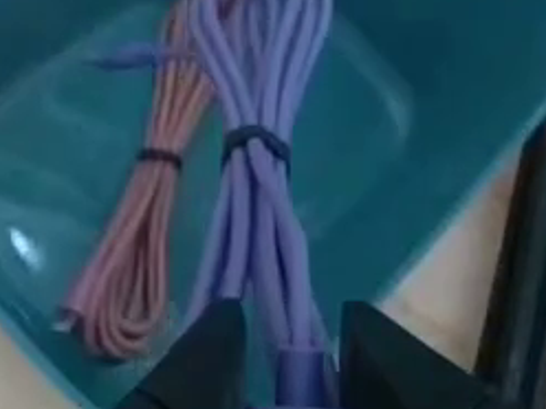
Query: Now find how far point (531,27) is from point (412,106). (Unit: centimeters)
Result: 5.8
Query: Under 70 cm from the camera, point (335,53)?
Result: yes
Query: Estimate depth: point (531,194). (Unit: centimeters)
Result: 28.7
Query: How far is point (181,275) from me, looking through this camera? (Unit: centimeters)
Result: 23.9
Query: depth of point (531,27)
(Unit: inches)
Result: 9.4
